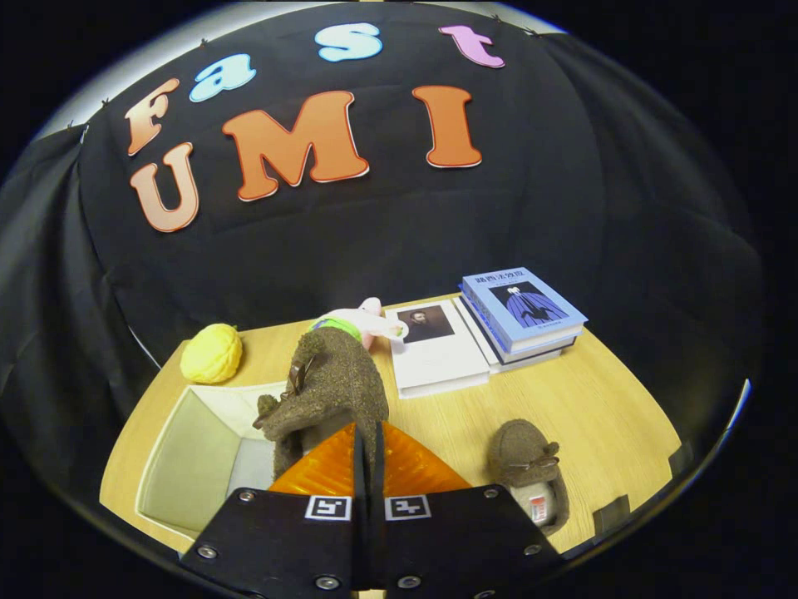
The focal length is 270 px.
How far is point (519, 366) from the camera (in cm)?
42.7
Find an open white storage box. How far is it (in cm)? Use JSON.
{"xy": [196, 457], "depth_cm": 26.7}
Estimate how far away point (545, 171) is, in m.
0.58
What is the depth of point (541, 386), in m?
0.38
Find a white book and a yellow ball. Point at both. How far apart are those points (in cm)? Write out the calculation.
White book: pixel (435, 349), depth ≈ 48.0 cm
Yellow ball: pixel (212, 353), depth ≈ 54.0 cm
Offset across the image ≈ 47.8 cm
Depth offset = 54.0 - 48.0 = 6.0 cm
Distance = sqrt(offset across the image^2 + depth offset^2) = sqrt(47.8^2 + 6.0^2) = 48.2 cm
